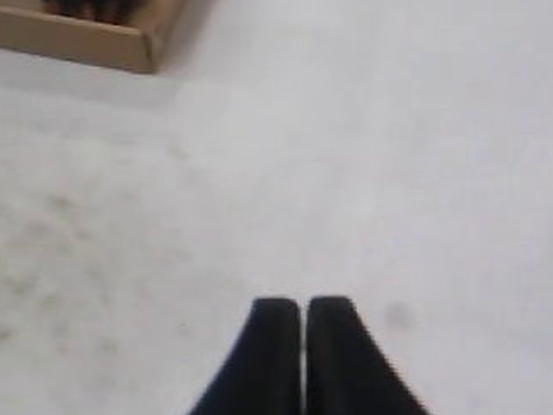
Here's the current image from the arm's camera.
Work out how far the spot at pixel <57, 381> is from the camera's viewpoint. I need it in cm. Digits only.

43.6

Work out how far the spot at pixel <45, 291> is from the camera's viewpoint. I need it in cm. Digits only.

46.1

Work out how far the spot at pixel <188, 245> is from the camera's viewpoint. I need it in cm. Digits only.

47.6

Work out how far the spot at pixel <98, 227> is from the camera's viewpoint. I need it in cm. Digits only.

48.2

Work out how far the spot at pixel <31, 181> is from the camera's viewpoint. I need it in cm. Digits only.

49.7

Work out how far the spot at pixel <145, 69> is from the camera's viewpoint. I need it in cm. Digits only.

53.9

